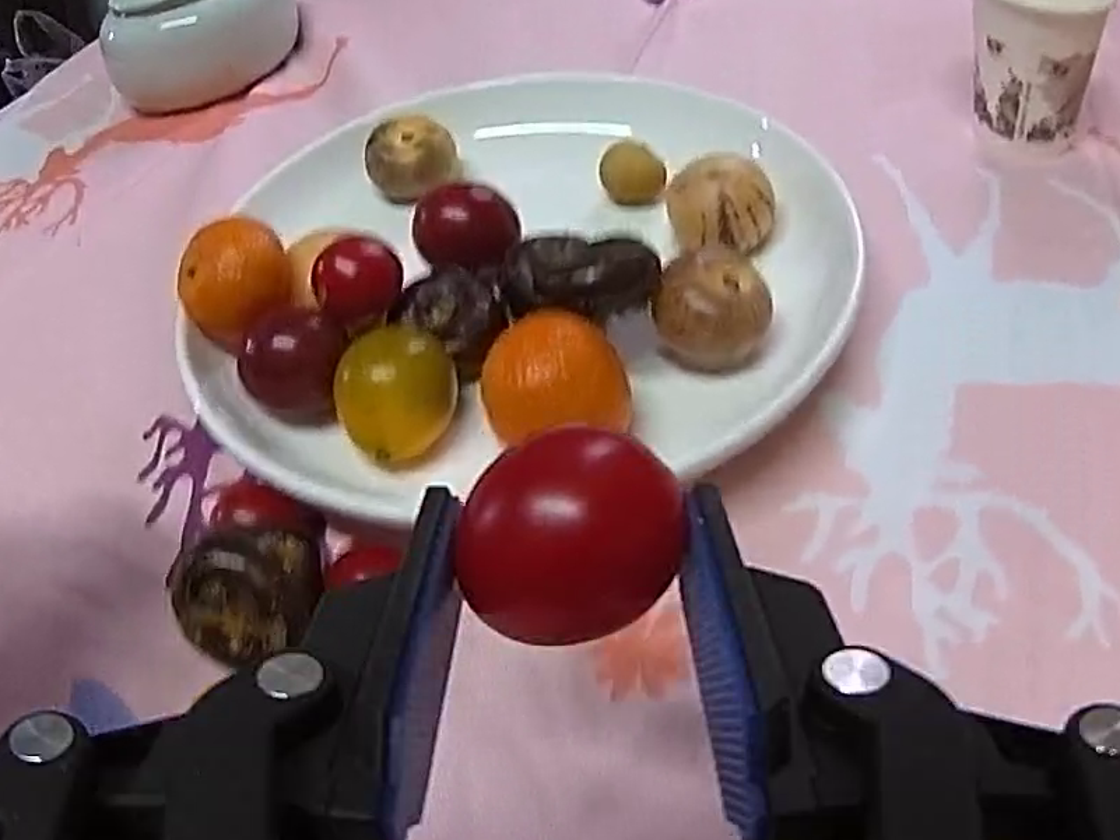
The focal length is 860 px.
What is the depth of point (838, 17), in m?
0.49
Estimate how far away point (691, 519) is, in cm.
11.5
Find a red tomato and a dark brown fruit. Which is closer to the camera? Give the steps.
Red tomato: at (572, 534), depth ~ 10.6 cm
Dark brown fruit: at (242, 591), depth ~ 21.1 cm
Depths: 10.6 < 21.1
Closer: red tomato
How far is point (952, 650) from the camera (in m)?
0.20
